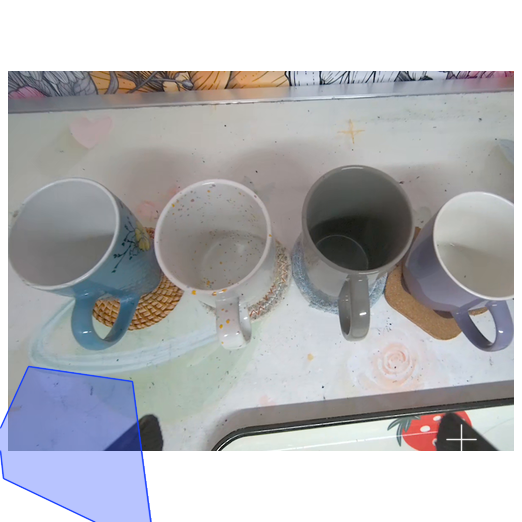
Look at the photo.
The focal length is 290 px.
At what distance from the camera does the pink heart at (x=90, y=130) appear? Roughly 36 cm.
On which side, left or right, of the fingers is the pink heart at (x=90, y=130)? Left.
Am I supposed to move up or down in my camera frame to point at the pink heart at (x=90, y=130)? Up.
